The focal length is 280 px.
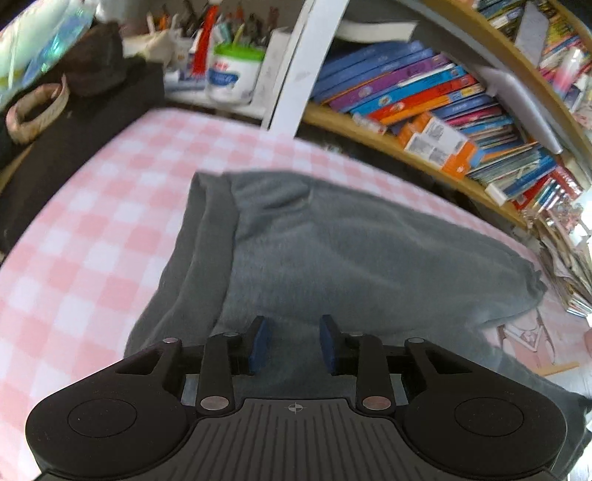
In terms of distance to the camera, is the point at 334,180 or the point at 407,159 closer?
the point at 334,180

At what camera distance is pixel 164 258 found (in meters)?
0.19

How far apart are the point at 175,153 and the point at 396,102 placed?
0.38m

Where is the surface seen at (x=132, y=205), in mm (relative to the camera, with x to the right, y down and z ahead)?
(-145, -44, 210)

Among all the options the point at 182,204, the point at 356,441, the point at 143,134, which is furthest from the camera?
the point at 143,134

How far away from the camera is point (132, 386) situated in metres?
0.06

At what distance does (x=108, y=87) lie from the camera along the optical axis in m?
0.23

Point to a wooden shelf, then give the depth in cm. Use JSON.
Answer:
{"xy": [394, 146], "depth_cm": 42.2}

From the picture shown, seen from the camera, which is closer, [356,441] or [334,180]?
[356,441]

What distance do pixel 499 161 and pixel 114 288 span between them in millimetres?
687

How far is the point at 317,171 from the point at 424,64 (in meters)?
0.29

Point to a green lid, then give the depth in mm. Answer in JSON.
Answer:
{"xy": [240, 51], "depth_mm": 348}

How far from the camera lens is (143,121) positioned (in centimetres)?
30.3

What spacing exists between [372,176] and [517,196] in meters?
0.48

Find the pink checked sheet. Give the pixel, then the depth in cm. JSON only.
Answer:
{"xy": [93, 222], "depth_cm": 18.3}

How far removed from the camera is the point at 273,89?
1.295 feet

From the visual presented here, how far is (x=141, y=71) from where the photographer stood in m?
0.28

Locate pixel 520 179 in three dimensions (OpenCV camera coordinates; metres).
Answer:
(0.545, -0.186, 0.492)

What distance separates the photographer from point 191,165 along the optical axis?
0.892 ft

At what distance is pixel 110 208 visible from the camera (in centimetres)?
19.9

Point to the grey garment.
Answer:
(333, 252)
